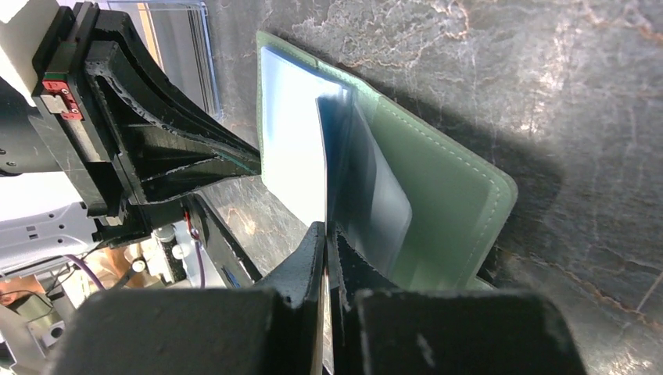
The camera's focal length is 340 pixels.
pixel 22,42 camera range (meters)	0.13
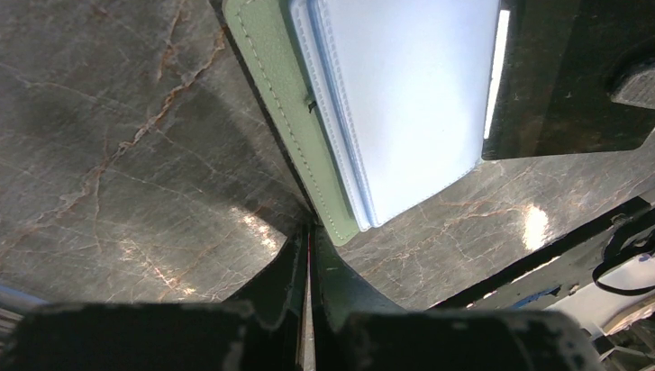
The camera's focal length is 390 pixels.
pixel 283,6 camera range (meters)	0.09
